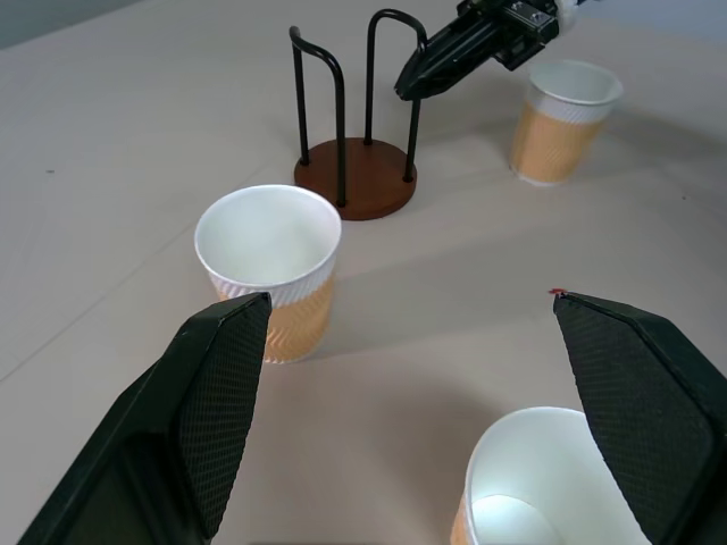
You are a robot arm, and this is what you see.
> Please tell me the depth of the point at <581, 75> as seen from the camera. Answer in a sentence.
The camera is separated from the point at <581, 75> by 356 mm.
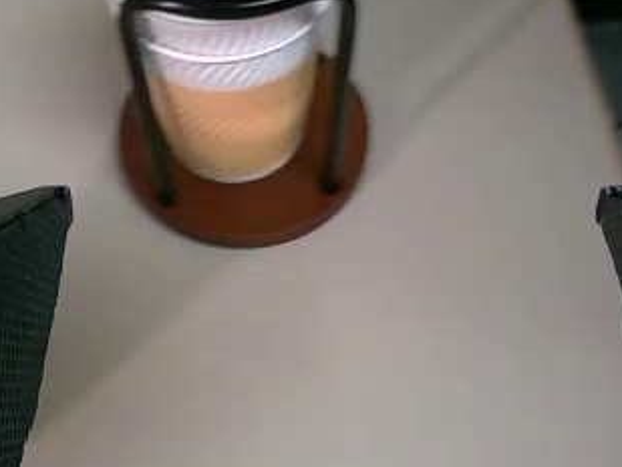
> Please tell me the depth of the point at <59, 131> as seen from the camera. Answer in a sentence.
The camera is separated from the point at <59, 131> by 323 mm.
